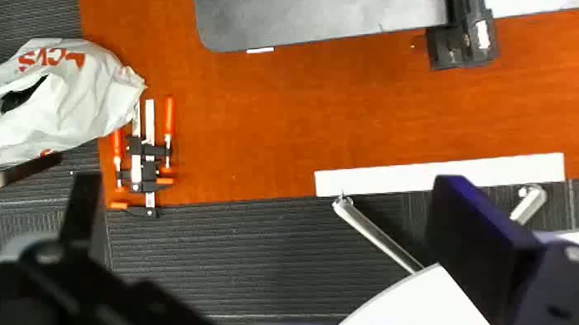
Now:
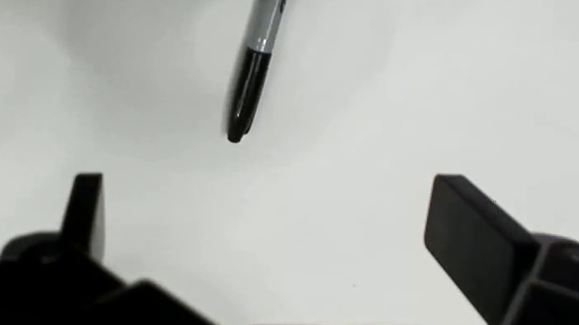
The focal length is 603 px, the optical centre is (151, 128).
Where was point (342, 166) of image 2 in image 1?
out of view
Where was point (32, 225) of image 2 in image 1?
out of view
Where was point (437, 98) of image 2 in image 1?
out of view
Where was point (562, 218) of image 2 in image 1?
out of view
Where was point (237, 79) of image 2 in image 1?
out of view
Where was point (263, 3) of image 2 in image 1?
out of view
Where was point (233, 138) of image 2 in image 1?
out of view
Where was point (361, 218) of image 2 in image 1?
out of view
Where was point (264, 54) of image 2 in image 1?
out of view
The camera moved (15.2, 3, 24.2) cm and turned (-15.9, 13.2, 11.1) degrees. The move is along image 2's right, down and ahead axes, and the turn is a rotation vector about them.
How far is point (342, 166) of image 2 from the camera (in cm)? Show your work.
Match in image 1: out of view, so can't triangulate
Estimated depth ≈ 32.9 cm
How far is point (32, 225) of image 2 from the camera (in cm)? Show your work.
Match in image 1: out of view, so can't triangulate
Estimated depth ≈ 34.0 cm
